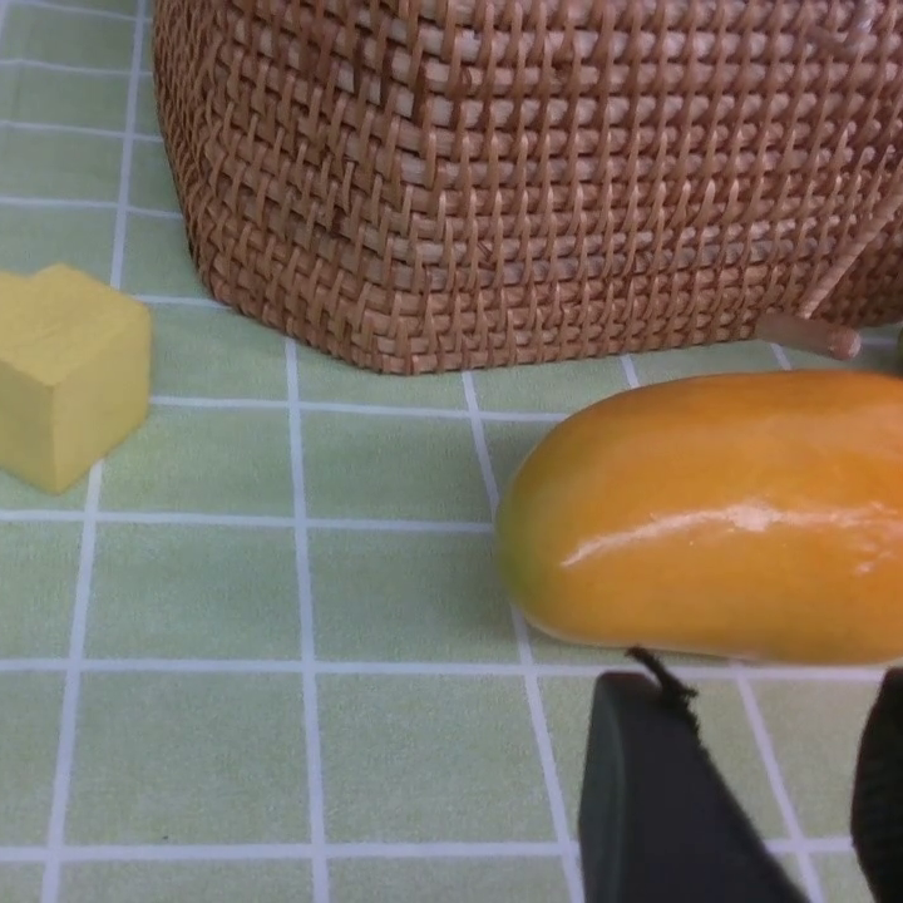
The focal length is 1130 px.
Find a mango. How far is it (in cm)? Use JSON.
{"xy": [774, 514], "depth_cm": 21.1}
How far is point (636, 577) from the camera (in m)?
0.21
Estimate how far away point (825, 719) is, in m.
0.24
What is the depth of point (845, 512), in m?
0.21
